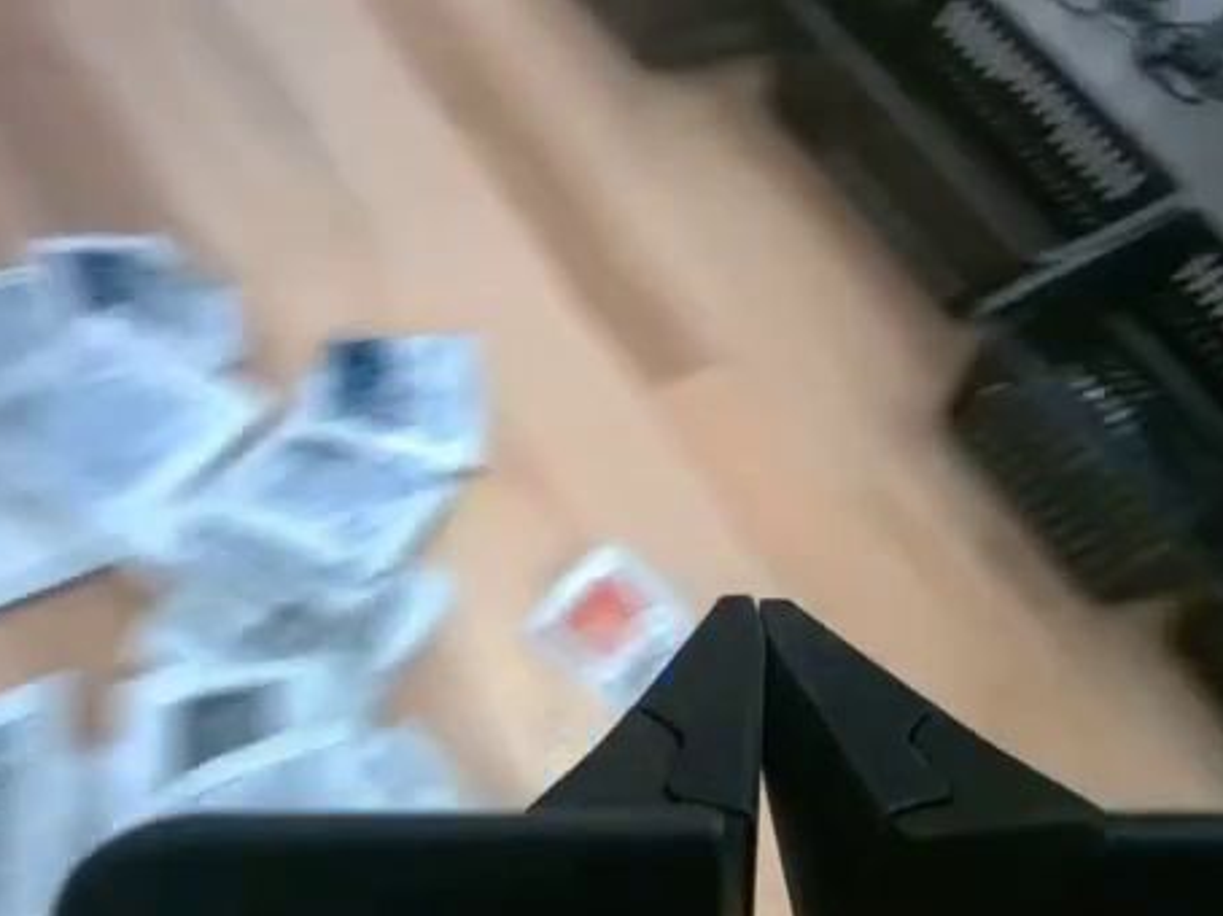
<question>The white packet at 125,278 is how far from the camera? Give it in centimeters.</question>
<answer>The camera is 23.5 cm from the white packet at 125,278.</answer>
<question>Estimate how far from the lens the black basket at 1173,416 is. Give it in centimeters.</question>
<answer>35.7 cm from the camera.</answer>
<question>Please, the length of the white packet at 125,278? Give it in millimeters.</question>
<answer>I'd put the white packet at 125,278 at 59 mm.</answer>
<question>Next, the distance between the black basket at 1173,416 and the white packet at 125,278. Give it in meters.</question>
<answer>Roughly 0.374 m.</answer>
